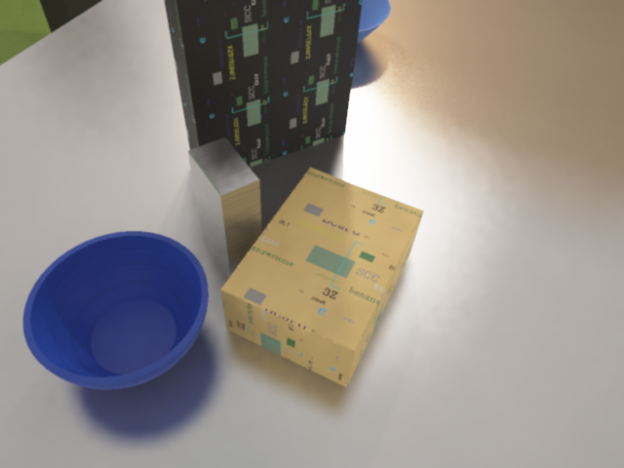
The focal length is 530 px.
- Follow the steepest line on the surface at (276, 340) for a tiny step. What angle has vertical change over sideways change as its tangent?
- roughly 90 deg
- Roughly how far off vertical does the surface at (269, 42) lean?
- roughly 0 deg
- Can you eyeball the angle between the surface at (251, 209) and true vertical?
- roughly 0 deg
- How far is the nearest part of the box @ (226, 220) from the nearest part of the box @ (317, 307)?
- roughly 0.005m
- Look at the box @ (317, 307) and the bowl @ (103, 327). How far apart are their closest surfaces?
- roughly 0.009m
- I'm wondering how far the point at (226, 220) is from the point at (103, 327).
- roughly 0.138m
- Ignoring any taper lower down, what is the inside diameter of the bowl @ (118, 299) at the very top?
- roughly 0.121m
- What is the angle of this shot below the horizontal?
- roughly 51 deg
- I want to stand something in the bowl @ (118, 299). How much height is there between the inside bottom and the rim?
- roughly 0.055m
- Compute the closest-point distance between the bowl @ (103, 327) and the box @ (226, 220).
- roughly 0.028m
